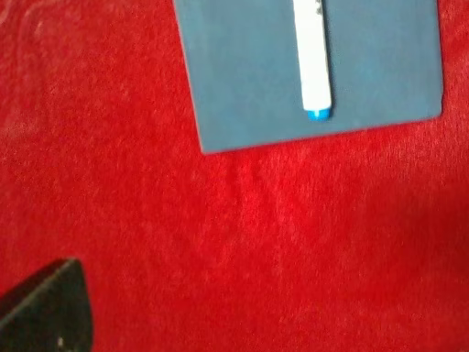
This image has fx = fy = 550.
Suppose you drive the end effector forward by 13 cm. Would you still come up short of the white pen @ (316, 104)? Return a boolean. true
